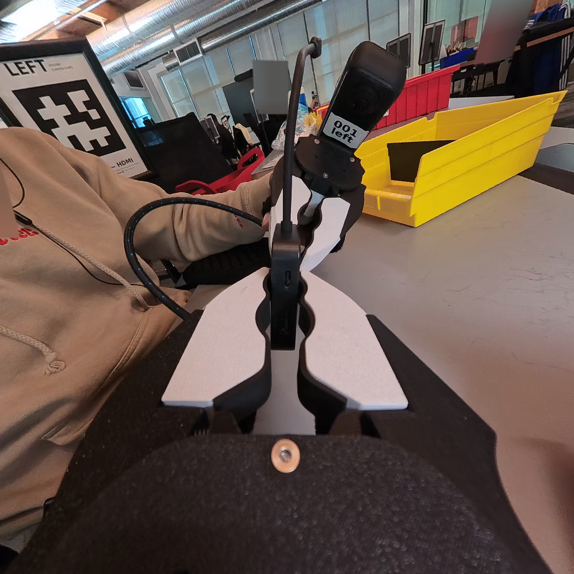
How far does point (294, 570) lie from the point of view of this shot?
~1.4 inches
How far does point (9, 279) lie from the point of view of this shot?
~9.7 inches
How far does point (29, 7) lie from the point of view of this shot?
~103.3 inches
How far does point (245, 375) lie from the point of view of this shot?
~2.8 inches
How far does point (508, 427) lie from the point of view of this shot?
~5.9 inches
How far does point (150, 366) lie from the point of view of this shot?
~2.8 inches
